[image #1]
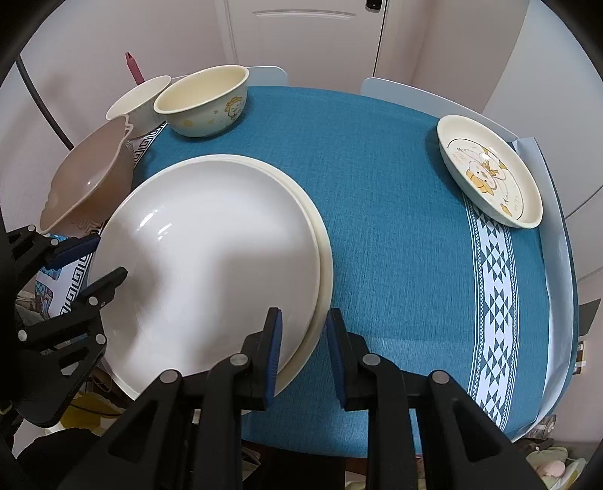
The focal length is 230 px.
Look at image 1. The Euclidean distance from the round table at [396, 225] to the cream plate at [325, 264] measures 3.5in.
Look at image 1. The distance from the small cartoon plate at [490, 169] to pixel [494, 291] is 6.4in.
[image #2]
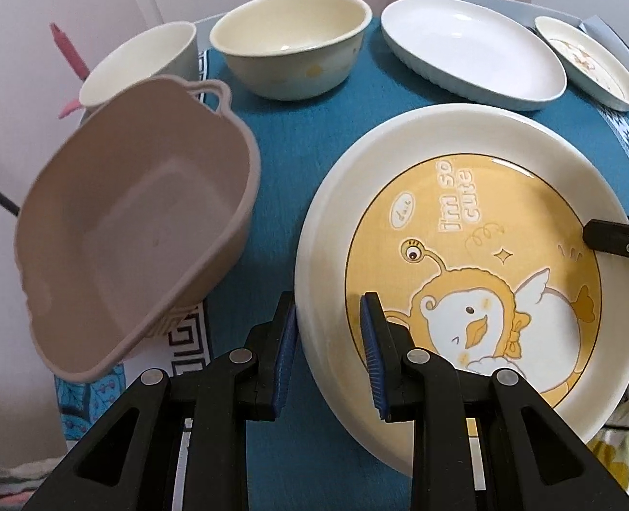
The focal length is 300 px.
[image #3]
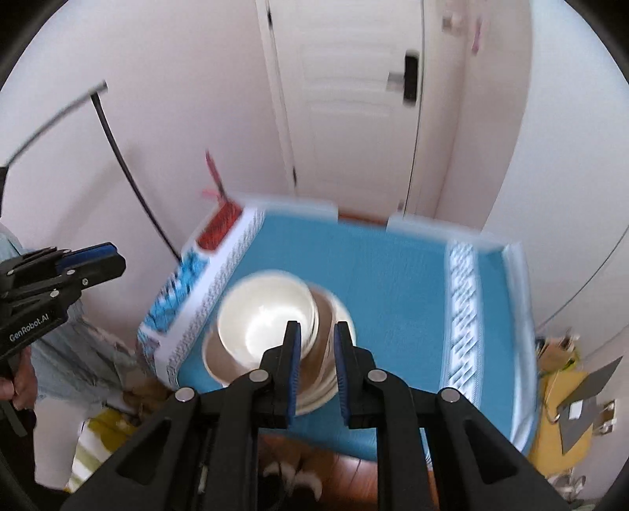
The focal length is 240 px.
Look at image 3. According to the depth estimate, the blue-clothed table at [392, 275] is 16.0in from the camera.
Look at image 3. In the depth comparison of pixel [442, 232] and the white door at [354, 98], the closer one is pixel [442, 232].
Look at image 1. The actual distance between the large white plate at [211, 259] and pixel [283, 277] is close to 2.2in.
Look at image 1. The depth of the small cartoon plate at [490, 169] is 8.0in.
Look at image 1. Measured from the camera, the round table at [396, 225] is 7.0in away.
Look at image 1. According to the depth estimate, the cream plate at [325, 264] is 5.0in from the camera.
